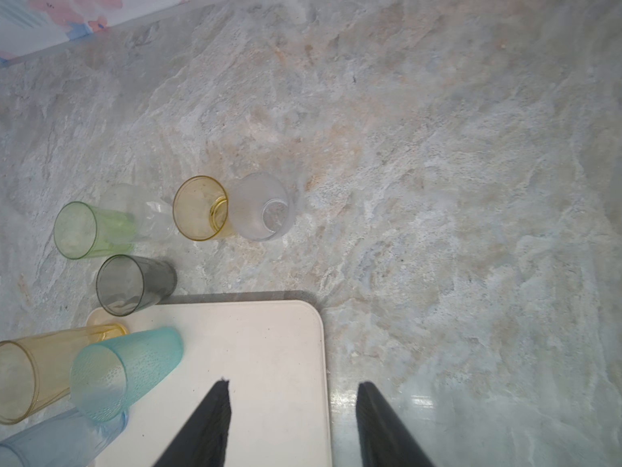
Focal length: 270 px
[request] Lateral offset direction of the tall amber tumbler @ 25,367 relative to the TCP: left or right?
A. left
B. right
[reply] A
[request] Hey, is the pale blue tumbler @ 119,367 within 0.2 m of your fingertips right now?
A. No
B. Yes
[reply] A
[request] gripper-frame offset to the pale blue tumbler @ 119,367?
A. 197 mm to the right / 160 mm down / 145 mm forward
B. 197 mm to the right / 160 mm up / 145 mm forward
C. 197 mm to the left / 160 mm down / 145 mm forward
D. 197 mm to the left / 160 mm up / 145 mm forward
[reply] C
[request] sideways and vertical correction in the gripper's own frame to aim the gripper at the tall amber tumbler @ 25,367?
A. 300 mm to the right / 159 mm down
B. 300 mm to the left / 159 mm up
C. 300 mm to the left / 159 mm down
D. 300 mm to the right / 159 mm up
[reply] C
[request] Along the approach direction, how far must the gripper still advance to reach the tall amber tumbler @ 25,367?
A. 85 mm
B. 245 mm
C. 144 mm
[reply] C
